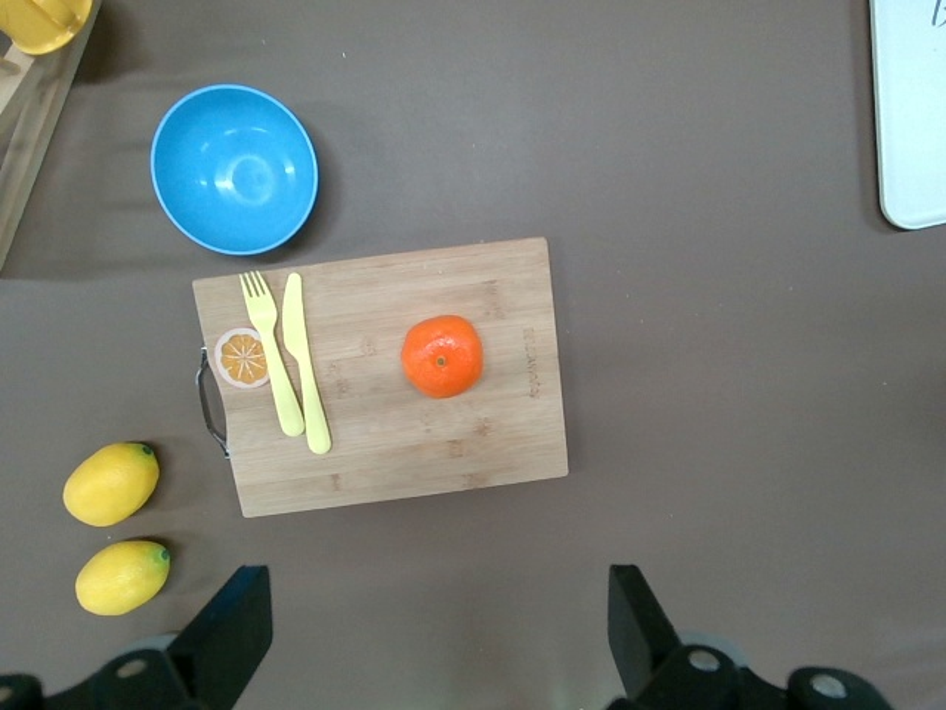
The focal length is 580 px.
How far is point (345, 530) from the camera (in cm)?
58.6
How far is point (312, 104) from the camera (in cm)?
51.1
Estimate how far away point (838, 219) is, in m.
0.556
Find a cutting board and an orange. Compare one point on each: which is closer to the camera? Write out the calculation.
Cutting board: pixel (402, 444), depth ~ 56.0 cm
Orange: pixel (441, 354), depth ~ 48.8 cm
Comparison: 48.8 < 56.0
Answer: orange
